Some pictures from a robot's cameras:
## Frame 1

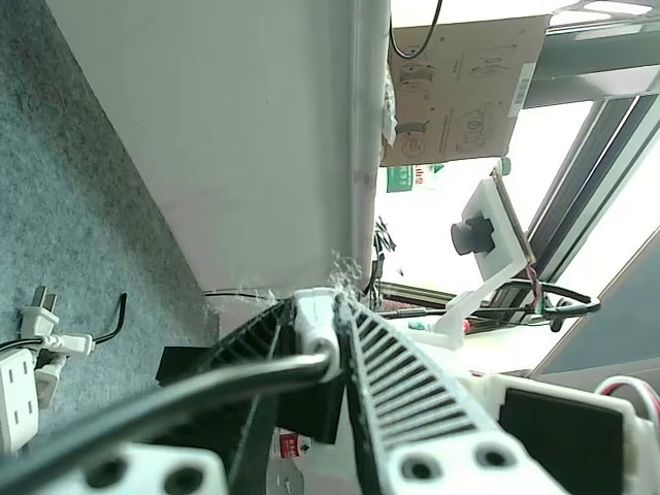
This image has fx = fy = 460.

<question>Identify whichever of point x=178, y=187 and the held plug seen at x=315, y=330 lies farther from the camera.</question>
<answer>Point x=178, y=187, it's more distant.</answer>
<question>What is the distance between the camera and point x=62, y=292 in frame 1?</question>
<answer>It's roughly 326 millimetres from the lens.</answer>
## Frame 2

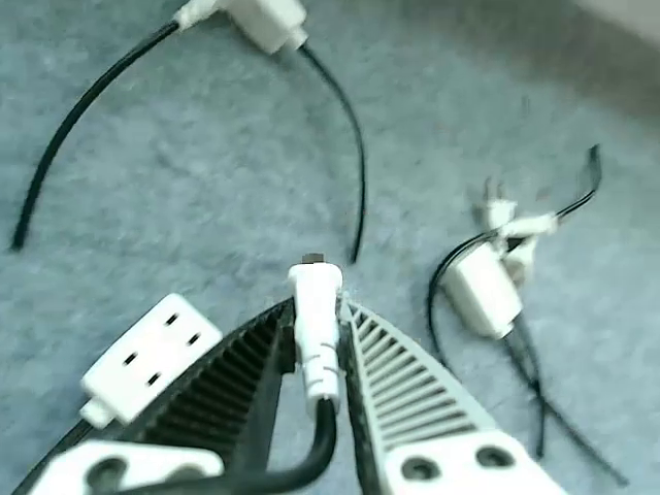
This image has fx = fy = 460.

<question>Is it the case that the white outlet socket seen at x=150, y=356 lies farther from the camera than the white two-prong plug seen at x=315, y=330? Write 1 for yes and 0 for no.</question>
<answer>1</answer>
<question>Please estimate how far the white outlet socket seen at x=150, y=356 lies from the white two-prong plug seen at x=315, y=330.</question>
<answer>About 95 millimetres.</answer>
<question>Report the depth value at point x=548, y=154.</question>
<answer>The camera is 347 millimetres from point x=548, y=154.</answer>
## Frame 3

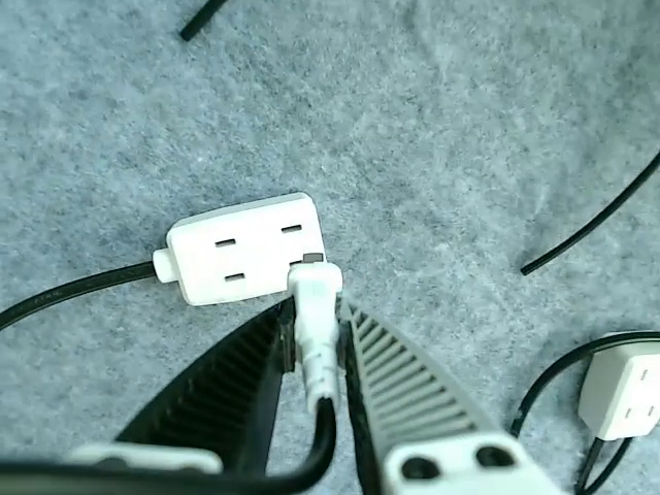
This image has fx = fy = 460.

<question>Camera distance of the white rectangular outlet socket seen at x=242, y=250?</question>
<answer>About 150 millimetres from the camera.</answer>
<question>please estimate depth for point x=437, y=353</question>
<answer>204 millimetres, roughly.</answer>
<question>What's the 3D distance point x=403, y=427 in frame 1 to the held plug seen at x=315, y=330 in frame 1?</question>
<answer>My estimate is 36 millimetres.</answer>
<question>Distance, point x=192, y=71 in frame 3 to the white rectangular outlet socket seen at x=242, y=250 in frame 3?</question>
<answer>It comes to 59 millimetres.</answer>
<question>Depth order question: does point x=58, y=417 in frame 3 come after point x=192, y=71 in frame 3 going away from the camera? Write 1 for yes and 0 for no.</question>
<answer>1</answer>
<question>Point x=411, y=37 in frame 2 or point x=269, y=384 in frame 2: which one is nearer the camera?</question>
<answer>Point x=269, y=384 in frame 2 is closest.</answer>
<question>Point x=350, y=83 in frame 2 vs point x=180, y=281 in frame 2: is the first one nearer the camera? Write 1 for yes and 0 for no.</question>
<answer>0</answer>
